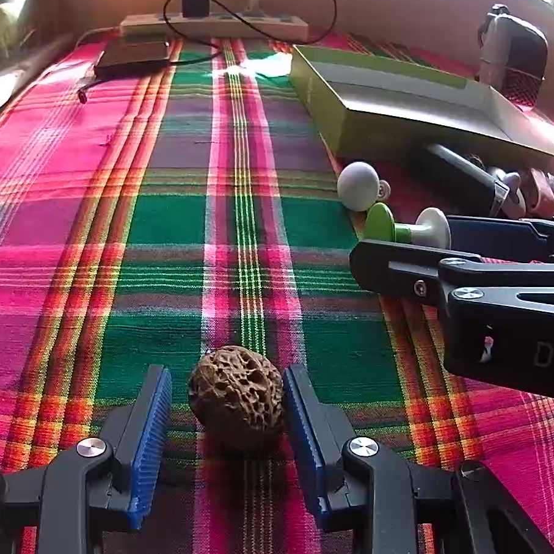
Quick check: the wrinkly walnut located at <236, 397> wider than 10 mm? True or false?
true
What's the straight distance from the wrinkly walnut located at <236, 397> over to the plaid cloth located at <41, 261>?
distance from the wrinkly walnut located at <236, 397> to the plaid cloth located at <41, 261> is roughly 115 mm
